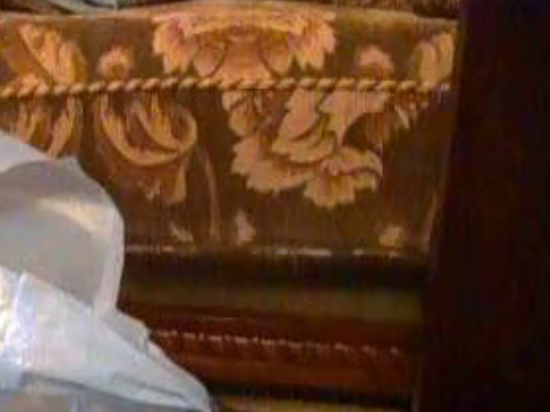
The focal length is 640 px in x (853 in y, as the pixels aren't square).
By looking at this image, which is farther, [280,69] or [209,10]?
[209,10]

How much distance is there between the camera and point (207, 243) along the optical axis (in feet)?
2.762

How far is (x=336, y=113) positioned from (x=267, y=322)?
28.0cm

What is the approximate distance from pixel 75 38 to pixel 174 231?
23.9cm

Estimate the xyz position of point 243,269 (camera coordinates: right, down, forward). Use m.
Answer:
(-0.049, 0.069, 0.934)

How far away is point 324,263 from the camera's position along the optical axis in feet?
2.801

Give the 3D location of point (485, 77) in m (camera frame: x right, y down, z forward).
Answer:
(0.149, -0.069, 0.496)

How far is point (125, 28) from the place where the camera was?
2.830ft

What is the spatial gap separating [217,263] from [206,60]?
200 millimetres

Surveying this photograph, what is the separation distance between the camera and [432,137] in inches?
32.58

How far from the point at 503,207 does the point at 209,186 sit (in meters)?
0.412

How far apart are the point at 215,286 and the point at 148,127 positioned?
0.228 m

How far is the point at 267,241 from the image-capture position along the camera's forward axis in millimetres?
840

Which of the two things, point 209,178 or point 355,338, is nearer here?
point 209,178

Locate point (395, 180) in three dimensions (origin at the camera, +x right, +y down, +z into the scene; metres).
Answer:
(0.145, -0.023, 0.836)

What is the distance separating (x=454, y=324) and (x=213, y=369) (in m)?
0.509

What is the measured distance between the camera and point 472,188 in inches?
20.52

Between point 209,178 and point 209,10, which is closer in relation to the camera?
point 209,178

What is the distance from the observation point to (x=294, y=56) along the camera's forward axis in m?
0.842

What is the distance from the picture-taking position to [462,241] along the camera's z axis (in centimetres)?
53.3

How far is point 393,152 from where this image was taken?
832 millimetres
